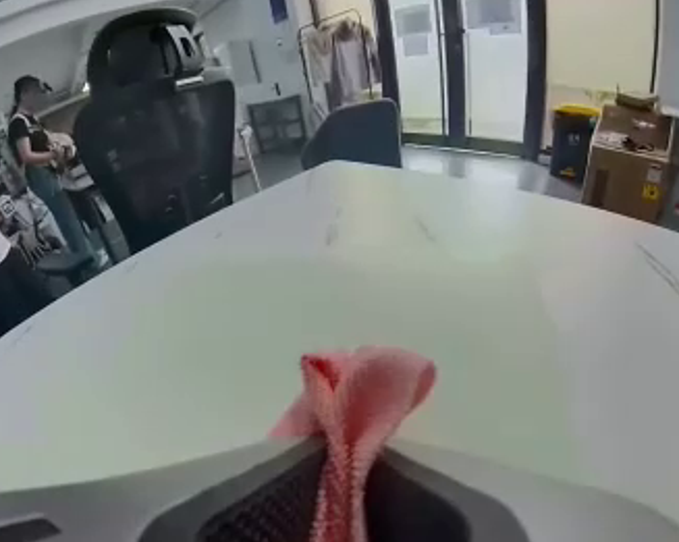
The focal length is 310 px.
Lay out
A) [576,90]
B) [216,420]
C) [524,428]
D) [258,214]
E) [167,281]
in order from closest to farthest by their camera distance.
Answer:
[524,428]
[216,420]
[167,281]
[258,214]
[576,90]

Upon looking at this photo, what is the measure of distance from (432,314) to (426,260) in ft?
0.253

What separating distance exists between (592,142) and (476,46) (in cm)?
152.8

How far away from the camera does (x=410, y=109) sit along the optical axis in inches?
126.96

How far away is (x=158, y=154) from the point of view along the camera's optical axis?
25.56 inches

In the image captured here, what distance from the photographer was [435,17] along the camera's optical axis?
2.470 meters

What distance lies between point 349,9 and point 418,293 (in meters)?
3.702

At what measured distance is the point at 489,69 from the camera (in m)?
2.444

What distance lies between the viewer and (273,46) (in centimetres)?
352.2

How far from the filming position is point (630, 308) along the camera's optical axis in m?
0.210

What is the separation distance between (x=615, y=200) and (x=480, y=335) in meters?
2.070

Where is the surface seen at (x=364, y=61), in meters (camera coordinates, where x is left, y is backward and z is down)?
(-0.254, -2.892, -2.157)

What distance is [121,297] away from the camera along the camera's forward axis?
35.4 centimetres

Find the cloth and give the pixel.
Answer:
(339, 486)

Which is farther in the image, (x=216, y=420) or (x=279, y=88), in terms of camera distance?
(x=279, y=88)

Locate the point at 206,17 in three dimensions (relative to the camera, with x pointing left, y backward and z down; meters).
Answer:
(2.060, -3.931, -3.952)

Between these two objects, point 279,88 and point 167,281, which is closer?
point 167,281

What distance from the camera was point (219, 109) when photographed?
793 mm
